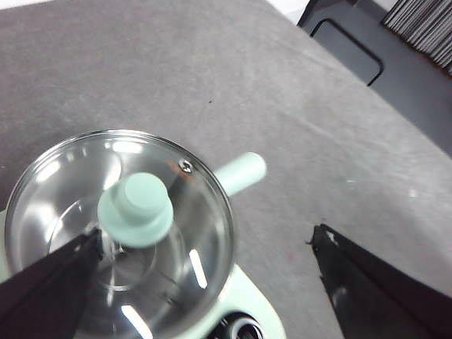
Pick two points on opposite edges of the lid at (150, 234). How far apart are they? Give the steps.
Actual size ≈ 15.1 cm
Opposite edges: (6, 231), (233, 237)
Size in the image = √((233 − 6)² + (237 − 231)²) = 227 px
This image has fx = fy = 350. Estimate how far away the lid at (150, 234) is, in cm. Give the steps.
Distance from the camera = focal length × actual size / size in the image = 350 × 15.1 / 227 = 23.3 cm
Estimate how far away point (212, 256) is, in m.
0.27
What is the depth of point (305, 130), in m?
0.61
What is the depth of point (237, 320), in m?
0.31
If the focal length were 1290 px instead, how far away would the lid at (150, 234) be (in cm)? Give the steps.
Distance from the camera = focal length × actual size / size in the image = 1290 × 15.1 / 227 = 85.8 cm
